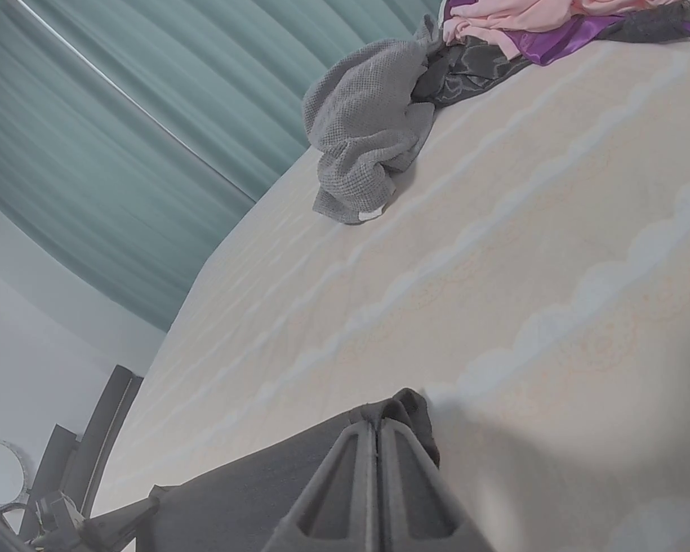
1. What is the range offset of the spot at (244, 271) behind the spot at (235, 302)?
a: 9 centimeters
b: 18 centimeters
a
2. Which is more close to camera, the spot at (345, 16) or the spot at (630, 173)?
a: the spot at (630, 173)
b: the spot at (345, 16)
a
3. How distant is the spot at (145, 164) from the spot at (345, 16)?
a: 231 centimeters
b: 132 centimeters
c: 403 centimeters
d: 76 centimeters
b
4. how far past the spot at (559, 373) is the spot at (145, 164), depth-wise
a: 137 centimeters
b: 605 centimeters
c: 288 centimeters
a
